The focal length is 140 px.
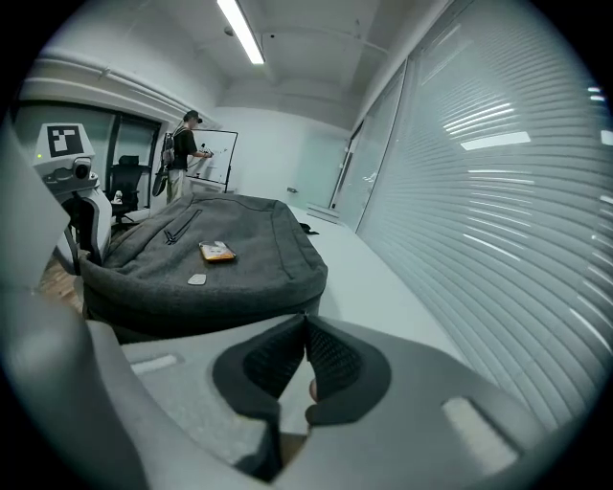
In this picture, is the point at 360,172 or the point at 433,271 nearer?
the point at 433,271

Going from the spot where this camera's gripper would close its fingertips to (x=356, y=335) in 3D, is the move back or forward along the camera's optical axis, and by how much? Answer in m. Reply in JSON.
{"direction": "back", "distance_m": 0.033}

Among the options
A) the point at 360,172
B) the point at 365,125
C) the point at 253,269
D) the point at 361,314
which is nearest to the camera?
the point at 253,269

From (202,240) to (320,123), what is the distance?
3.339 m

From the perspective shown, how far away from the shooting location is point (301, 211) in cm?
107.9

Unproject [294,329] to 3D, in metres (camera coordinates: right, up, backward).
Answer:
(-0.010, -0.060, -0.092)

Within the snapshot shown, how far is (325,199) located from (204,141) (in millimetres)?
2633

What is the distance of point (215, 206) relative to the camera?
0.319 metres

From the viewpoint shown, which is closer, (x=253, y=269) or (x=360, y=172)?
(x=253, y=269)

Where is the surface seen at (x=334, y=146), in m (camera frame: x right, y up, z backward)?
(0.532, 1.970, -2.579)

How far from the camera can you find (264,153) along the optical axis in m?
2.659

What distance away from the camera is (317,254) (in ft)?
0.800

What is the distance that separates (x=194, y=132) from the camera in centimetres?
190.5

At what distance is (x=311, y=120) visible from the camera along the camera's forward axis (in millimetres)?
2425

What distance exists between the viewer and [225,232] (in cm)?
25.9

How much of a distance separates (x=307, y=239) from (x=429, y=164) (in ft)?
1.770

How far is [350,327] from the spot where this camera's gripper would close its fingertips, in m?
0.041

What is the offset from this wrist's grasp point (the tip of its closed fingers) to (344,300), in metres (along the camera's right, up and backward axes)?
(0.071, -0.047, -0.138)

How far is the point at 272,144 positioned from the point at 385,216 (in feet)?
9.694

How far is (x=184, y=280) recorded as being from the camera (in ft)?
0.416

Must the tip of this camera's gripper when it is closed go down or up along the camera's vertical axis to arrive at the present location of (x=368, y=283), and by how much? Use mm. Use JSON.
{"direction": "down", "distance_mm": 44}

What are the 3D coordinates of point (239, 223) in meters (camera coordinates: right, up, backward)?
(-0.149, 0.045, -0.296)

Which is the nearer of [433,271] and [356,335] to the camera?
[356,335]

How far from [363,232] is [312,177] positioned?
7.652 feet

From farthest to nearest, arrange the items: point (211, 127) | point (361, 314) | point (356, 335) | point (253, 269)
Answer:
point (211, 127) > point (361, 314) > point (253, 269) > point (356, 335)

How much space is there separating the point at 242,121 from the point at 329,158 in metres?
2.115

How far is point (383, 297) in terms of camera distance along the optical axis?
0.941 feet
